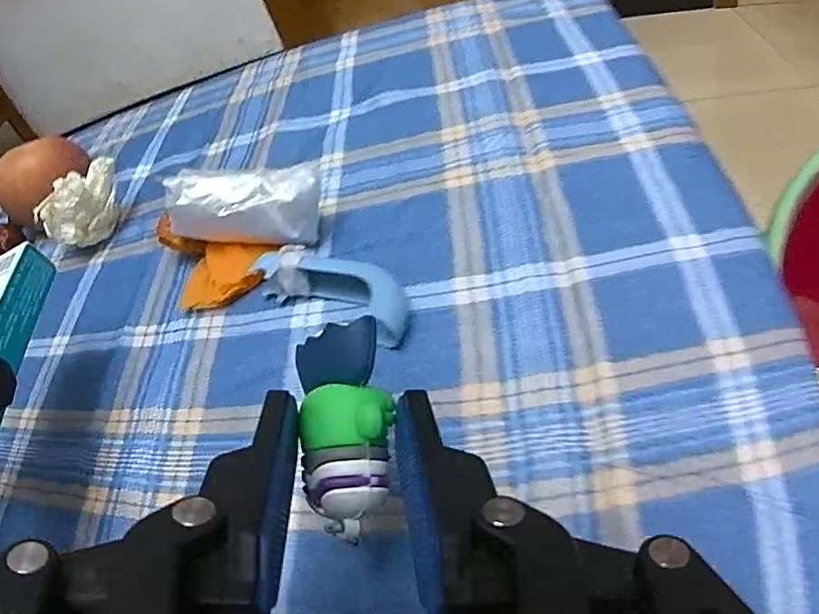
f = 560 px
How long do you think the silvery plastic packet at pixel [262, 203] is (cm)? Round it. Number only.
7
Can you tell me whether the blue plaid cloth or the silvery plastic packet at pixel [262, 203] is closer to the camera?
blue plaid cloth
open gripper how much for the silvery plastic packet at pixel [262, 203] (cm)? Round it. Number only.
3
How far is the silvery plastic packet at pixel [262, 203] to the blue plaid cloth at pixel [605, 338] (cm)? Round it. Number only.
15
